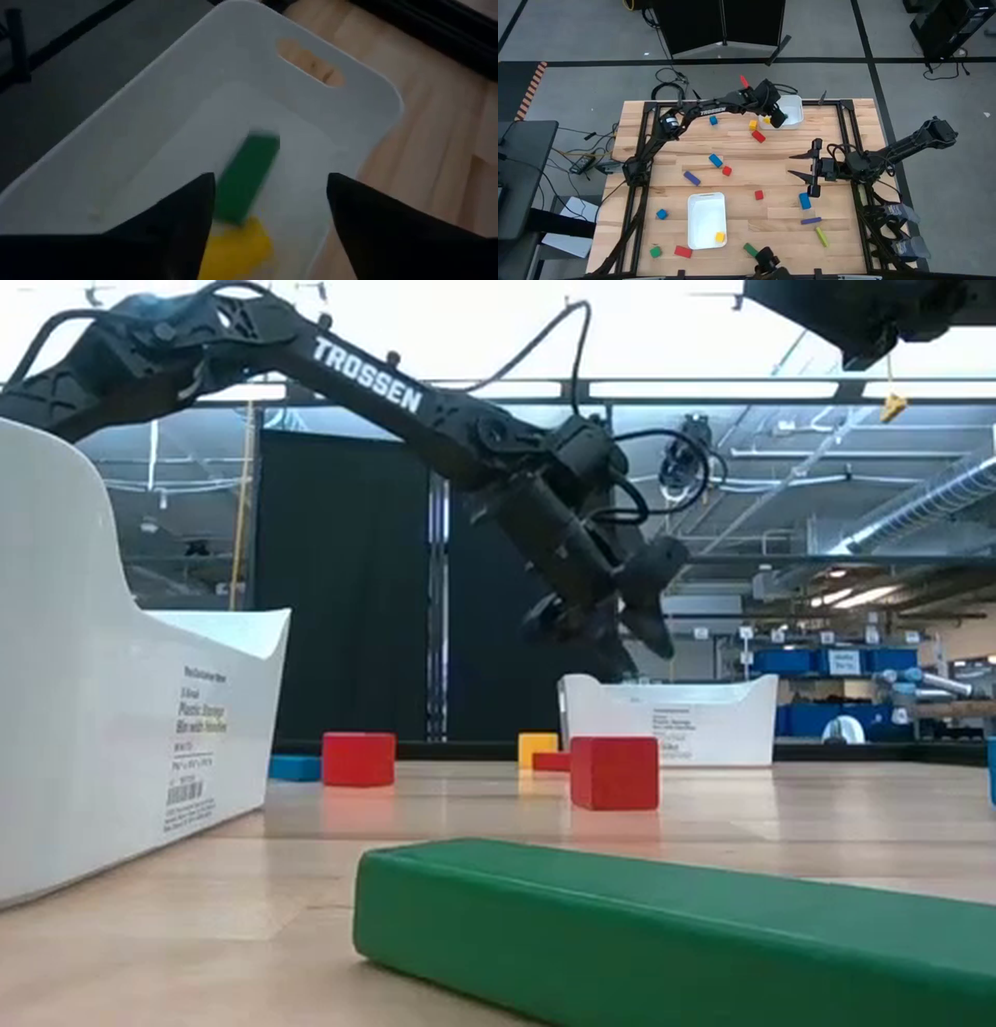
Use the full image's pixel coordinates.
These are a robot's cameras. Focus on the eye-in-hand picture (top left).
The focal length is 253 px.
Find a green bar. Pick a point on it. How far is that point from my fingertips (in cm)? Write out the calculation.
Where the fingertips would meet: at (274, 186), depth ~ 11.0 cm
Green bar: at (246, 175), depth ~ 18.2 cm
Ahead = object depth - fingertip depth = 18.2 - 11.0 = 7.2 cm
Right of the fingertips ~ -1.3 cm
Down from the fingertips ~ 0.5 cm
Distance = sqrt(ahead**2 + right**2 + down**2) = sqrt(7.2**2 + (-1.3)**2 + 0.5**2) = 7.3 cm
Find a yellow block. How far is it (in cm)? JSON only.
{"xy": [236, 248], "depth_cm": 15.9}
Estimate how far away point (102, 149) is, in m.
0.138
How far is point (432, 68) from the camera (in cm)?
29.0
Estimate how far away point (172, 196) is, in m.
0.081
